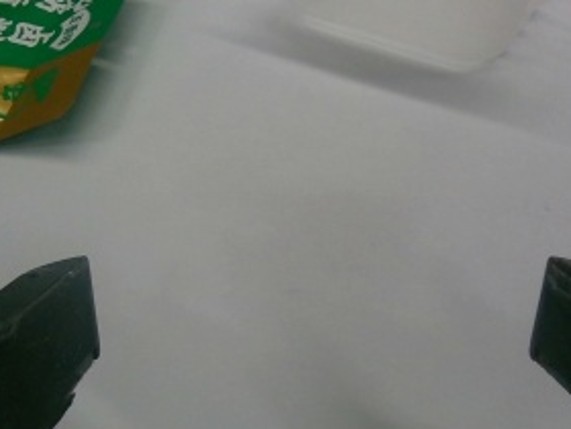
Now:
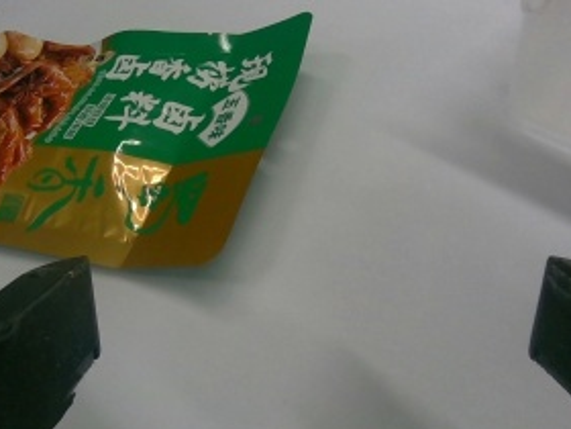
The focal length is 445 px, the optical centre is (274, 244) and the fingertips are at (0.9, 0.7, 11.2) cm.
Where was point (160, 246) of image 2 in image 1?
[22, 120]
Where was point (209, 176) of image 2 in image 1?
[58, 70]
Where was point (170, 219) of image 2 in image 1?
[30, 104]
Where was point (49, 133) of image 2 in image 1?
out of view
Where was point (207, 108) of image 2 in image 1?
[56, 25]
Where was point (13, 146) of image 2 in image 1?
out of view
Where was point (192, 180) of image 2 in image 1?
[46, 76]
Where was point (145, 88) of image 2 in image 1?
out of view
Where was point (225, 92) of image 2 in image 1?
[71, 13]
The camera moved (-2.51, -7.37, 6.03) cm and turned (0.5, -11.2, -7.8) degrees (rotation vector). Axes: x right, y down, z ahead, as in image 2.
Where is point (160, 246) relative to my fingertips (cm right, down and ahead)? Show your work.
Match in image 1: (22, 120)
Lens distortion: small
Without the rotation = (22, 120) rotated by (-0.5, 11.2, 7.8) degrees = (144, 109)
Shift in y = 109 - 246 = -137 px
Pixels from centre = 109 - 244 = -135 px
Depth = (focal length × move down - pixels from centre × move ahead) / shift = (445 × (-7.37) - (-135) × 6.03) / (-137) = (-3279.65 - (-814.05)) / (-137) = -2465.6 / (-137) = 18.0 cm
Right of the camera = (x - centre x) × depth / focal length = (160 - 274) × 18.0 / 445 = -4.6 cm
Down from the camera = (y - centre y) × depth / focal length = (246 - 244) × 18.0 / 445 = 0.1 cm
Offset = (right, down, depth) - fingertips = (-4.6, 0.1, 18.0) - (0.9, 0.7, 11.2) = (-5.5, -0.6, 6.8) cm
Would closing now pinch that exact spot? no
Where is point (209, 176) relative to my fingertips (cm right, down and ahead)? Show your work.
Match in image 1: (58, 70)
Lens distortion: small
Without the rotation = (58, 70) rotated by (-0.5, 11.2, 7.8) degrees = (180, 66)
Shift in y = 66 - 176 = -110 px
Pixels from centre = 66 - 244 = -178 px
Depth = (focal length × move down - pixels from centre × move ahead) / shift = (445 × (-7.37) - (-178) × 6.03) / (-110) = (-3279.65 - (-1073.34)) / (-110) = -2206.31 / (-110) = 20.1 cm
Right of the camera = (x - centre x) × depth / focal length = (209 - 274) × 20.1 / 445 = -2.9 cm
Down from the camera = (y - centre y) × depth / focal length = (176 - 244) × 20.1 / 445 = -3.1 cm
Offset = (right, down, depth) - fingertips = (-2.9, -3.1, 20.1) - (0.9, 0.7, 11.2) = (-3.8, -3.8, 8.9) cm
Would closing now pinch that exact spot? no
